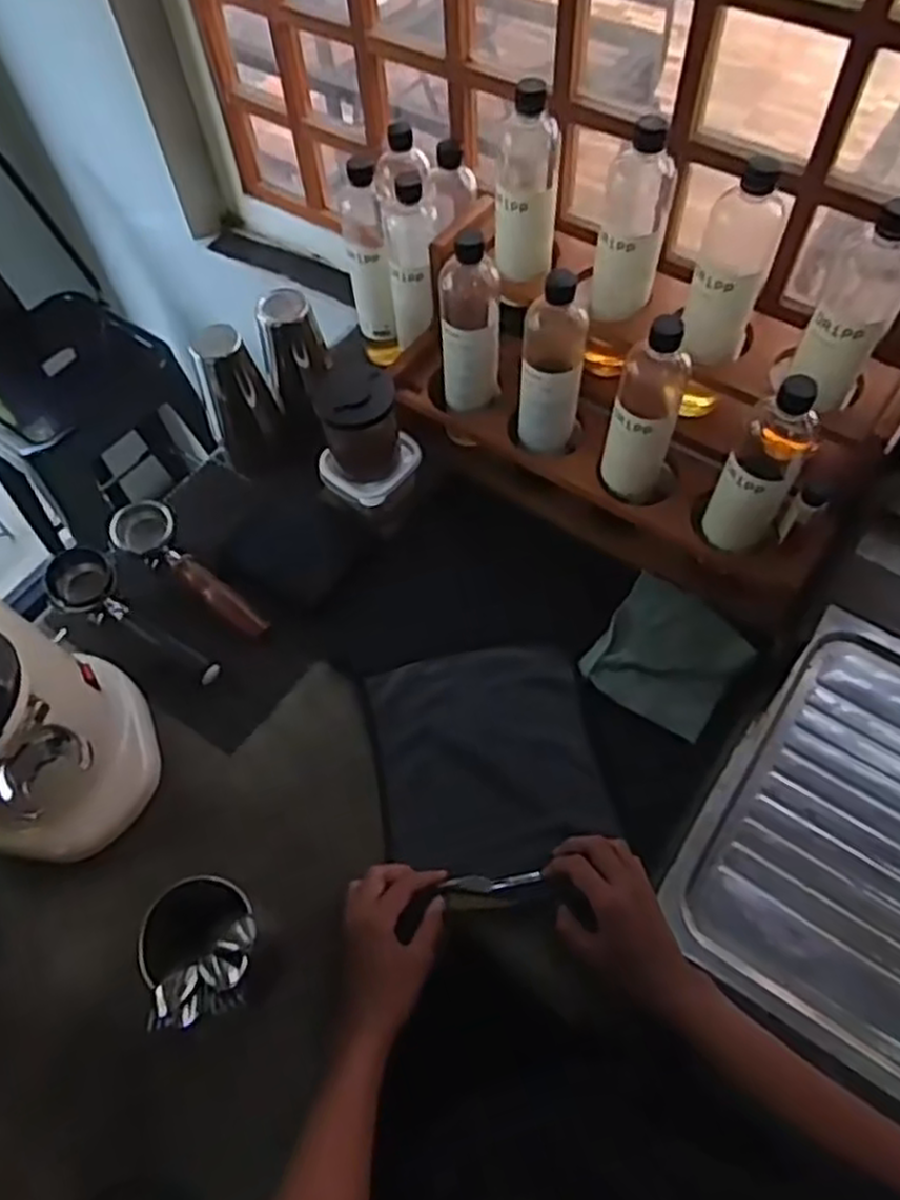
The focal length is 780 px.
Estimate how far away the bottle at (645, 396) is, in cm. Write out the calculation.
Edges: (676, 312), (627, 503)
Actual size ~ 20.2 cm
Size in the image = sqrt((676 - 627)**2 + (503 - 312)**2) = 197 px
Depth = focal length * actual size / size in the image = 780 * 20.2 / 197 = 80.0 cm
